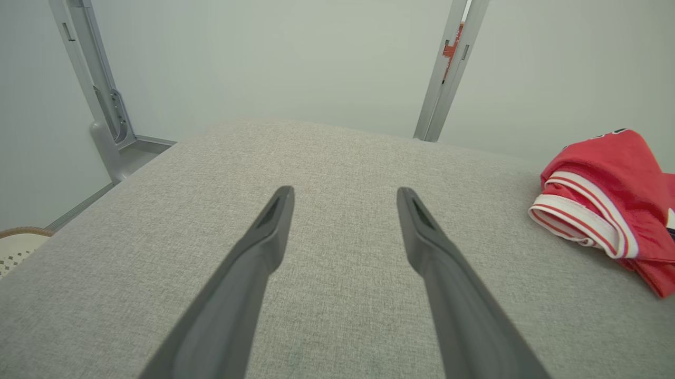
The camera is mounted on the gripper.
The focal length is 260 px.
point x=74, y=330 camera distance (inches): 6
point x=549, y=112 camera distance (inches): 26
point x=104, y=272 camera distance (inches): 8
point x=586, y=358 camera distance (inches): 7
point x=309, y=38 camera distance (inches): 26
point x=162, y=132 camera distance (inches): 35
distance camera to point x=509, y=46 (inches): 23
